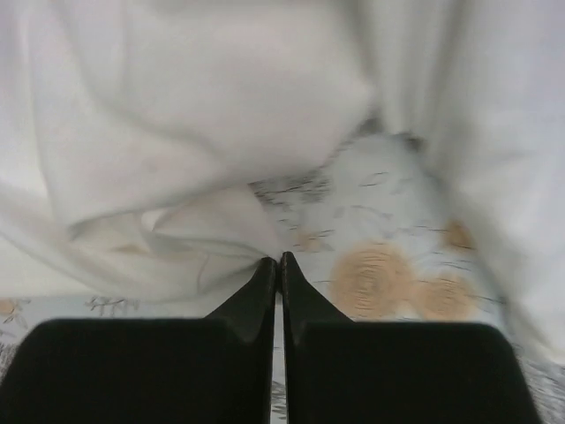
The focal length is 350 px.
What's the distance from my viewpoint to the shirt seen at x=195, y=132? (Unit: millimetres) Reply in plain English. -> The z-distance from the camera to the shirt seen at x=195, y=132 is 129 mm.
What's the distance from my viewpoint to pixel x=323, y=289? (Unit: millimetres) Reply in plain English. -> The z-distance from the camera to pixel x=323, y=289 is 184 mm.
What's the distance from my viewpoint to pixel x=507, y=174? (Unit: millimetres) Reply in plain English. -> The z-distance from the camera to pixel x=507, y=174 is 136 mm.
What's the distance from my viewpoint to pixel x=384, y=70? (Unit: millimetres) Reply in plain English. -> The z-distance from the camera to pixel x=384, y=70 is 127 mm.
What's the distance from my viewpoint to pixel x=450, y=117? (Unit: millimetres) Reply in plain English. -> The z-distance from the camera to pixel x=450, y=117 is 135 mm.
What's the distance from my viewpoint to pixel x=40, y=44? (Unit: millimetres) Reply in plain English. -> The z-distance from the camera to pixel x=40, y=44 is 124 mm.
